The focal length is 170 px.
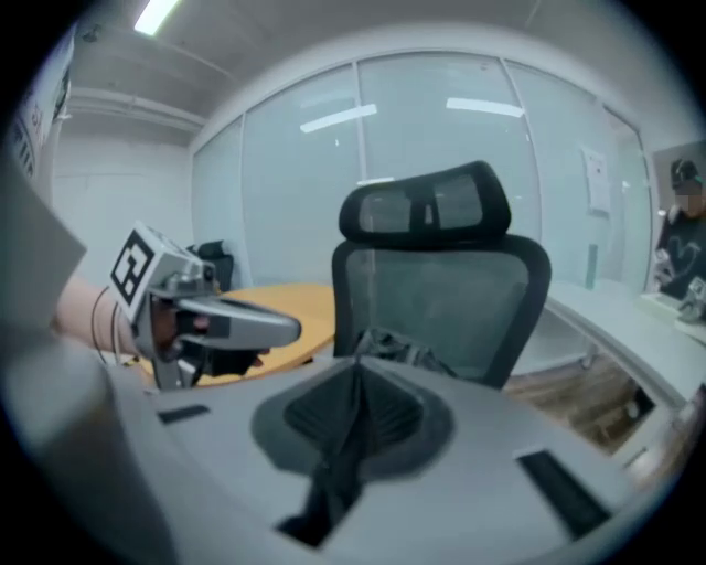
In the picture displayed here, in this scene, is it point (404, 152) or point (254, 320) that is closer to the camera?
point (254, 320)

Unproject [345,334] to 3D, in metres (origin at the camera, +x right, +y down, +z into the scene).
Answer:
(-0.028, 0.169, 0.486)

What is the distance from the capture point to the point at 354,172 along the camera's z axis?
2.905ft

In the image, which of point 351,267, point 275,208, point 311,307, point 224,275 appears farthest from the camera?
point 224,275

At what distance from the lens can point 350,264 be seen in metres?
0.492

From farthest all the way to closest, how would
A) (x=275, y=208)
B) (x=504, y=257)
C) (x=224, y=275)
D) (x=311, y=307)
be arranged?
(x=224, y=275) → (x=275, y=208) → (x=311, y=307) → (x=504, y=257)

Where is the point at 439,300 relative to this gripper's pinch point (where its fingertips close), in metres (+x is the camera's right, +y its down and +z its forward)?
(0.197, -0.004, 0.244)

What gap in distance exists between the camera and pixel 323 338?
45.9 cm

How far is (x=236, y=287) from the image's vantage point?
1.416m

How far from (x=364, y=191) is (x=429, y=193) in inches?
6.04

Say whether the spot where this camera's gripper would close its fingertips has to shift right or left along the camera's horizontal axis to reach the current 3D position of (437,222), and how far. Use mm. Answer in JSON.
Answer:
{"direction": "right", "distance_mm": 171}

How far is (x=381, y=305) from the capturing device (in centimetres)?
45.5

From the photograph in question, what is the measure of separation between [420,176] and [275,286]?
108.1cm

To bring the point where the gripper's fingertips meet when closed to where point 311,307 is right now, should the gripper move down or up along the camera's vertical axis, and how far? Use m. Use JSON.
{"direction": "down", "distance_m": 0.068}

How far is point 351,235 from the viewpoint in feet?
1.298

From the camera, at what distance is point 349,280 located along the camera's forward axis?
0.497 metres

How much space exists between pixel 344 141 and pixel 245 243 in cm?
109.7

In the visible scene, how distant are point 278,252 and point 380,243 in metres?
1.000

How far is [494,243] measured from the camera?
24.1 centimetres

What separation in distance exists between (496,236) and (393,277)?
0.829 ft

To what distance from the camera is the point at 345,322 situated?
0.492 metres

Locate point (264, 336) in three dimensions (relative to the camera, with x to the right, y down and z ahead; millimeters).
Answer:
(-66, 41, 109)

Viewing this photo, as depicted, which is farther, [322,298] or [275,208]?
[275,208]

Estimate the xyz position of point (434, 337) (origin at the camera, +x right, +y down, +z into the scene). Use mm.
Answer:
(186, 137, 360)

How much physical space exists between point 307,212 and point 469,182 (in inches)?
38.71

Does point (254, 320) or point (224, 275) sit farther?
point (224, 275)

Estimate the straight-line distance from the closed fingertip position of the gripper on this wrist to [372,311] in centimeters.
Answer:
37.4
